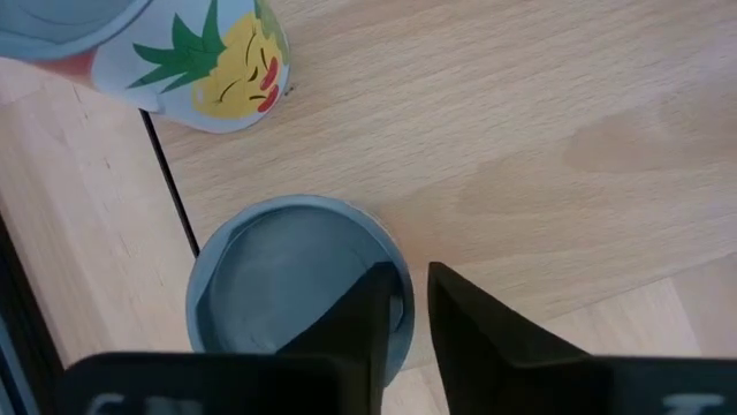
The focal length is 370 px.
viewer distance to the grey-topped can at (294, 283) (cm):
11.4
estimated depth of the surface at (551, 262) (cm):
15.9
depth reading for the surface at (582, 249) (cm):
15.8
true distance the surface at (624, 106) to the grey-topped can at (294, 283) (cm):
15.2
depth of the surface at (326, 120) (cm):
16.4
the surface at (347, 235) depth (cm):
11.1
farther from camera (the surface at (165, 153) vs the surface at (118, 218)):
surface at (118, 218)
